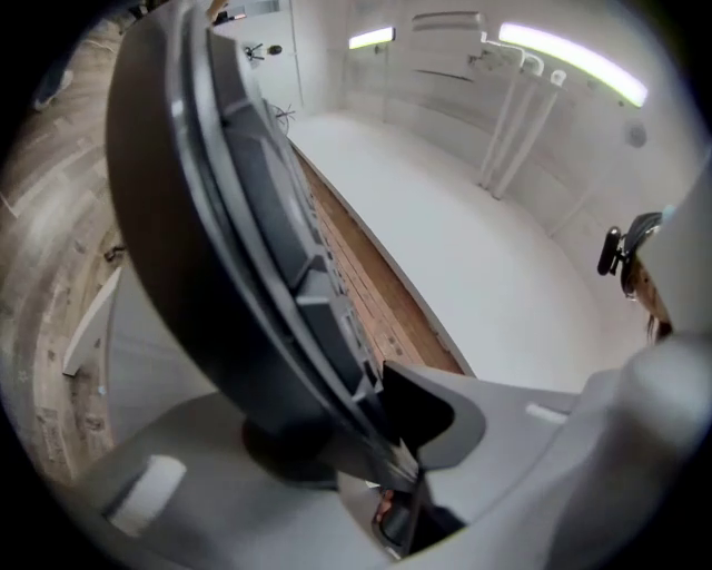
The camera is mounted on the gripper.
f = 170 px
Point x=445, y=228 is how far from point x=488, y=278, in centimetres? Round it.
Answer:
42 centimetres.
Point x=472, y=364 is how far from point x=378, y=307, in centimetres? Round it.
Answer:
56 centimetres.
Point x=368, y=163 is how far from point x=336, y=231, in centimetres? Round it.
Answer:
84 centimetres.
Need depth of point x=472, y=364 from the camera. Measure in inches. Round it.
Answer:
26 inches.
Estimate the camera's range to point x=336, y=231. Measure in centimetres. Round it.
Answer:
117 centimetres.
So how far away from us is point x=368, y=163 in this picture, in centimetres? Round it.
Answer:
138 centimetres.
